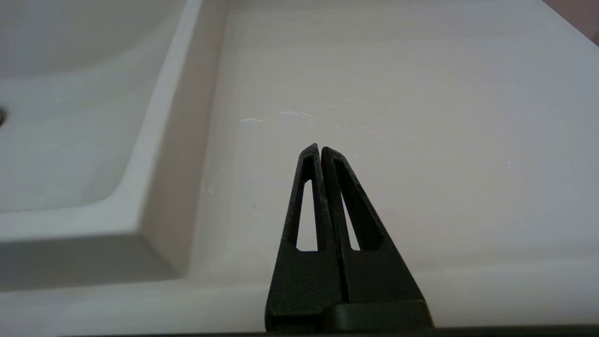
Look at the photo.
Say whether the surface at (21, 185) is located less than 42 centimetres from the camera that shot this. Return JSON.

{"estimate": true}

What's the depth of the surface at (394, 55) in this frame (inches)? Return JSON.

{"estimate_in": 12.2}

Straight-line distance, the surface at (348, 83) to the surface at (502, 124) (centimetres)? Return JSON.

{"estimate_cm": 13.6}

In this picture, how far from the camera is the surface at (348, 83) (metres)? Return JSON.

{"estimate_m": 0.287}

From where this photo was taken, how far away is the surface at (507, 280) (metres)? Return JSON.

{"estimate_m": 0.174}

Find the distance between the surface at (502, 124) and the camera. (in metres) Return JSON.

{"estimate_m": 0.249}

